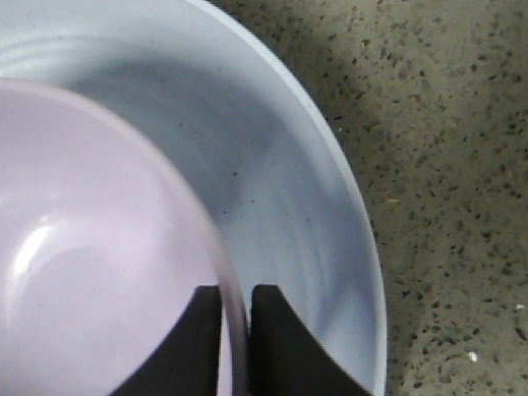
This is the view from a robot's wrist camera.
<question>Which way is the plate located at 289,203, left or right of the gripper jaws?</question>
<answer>right</answer>
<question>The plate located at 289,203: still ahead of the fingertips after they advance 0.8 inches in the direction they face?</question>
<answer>Yep.</answer>
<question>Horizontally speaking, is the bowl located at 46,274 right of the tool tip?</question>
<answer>Nope.</answer>
